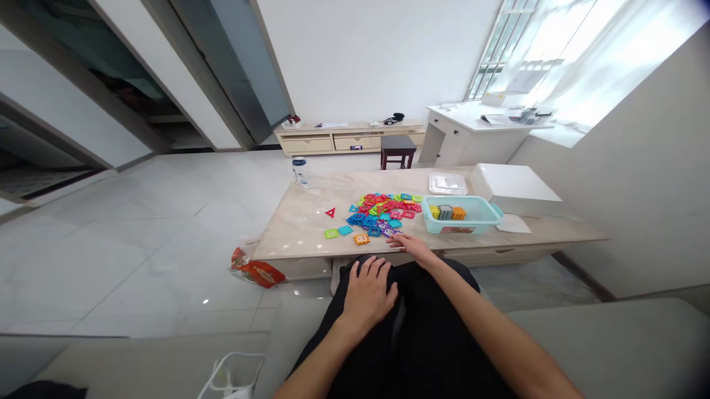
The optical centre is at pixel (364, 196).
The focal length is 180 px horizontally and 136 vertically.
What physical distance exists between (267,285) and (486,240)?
42.34 inches

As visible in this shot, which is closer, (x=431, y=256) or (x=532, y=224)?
(x=431, y=256)

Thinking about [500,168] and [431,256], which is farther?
[500,168]

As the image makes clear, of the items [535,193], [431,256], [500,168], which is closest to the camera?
[431,256]

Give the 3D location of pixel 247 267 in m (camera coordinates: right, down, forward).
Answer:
(-0.522, 0.424, 0.787)

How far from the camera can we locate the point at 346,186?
0.990m

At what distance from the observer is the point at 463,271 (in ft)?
1.610

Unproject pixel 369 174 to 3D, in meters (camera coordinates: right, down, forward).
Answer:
(0.037, -0.182, 1.110)

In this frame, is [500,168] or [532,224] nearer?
[532,224]

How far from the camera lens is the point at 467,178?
981mm

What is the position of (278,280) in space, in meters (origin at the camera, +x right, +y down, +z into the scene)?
(-0.449, 0.585, 0.923)

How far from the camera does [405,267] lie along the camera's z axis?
535 mm

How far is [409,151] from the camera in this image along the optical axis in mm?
1472

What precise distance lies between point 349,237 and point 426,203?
34.4cm

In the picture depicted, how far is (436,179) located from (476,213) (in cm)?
35.0

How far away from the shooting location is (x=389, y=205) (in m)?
0.811

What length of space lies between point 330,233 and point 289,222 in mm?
208

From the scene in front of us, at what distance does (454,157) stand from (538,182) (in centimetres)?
59.3

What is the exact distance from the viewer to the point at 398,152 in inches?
58.28

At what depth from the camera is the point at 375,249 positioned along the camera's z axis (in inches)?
25.08

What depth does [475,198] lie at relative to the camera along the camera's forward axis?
2.375ft

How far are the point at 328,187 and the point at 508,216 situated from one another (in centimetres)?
85.1

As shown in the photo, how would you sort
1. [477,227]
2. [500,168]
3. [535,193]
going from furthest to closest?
[500,168] → [535,193] → [477,227]
